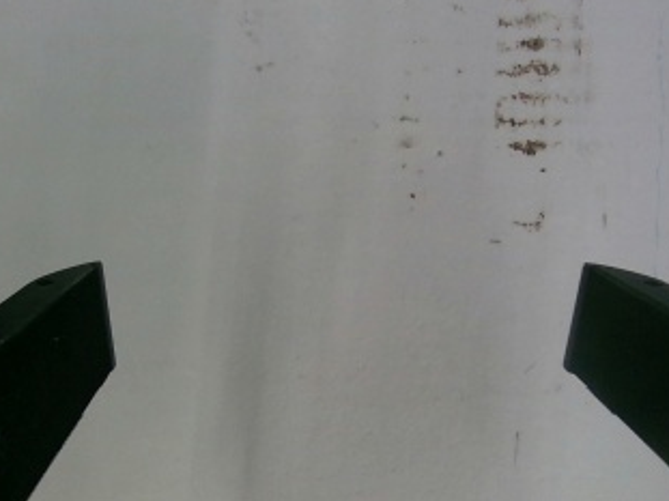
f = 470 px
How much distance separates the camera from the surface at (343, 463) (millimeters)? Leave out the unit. 198
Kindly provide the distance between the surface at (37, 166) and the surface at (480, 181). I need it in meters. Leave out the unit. 0.184
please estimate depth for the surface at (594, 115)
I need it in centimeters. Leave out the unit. 21.6
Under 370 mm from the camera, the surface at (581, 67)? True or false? true
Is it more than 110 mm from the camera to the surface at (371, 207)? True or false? true
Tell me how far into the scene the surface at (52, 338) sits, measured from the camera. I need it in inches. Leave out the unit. 2.8
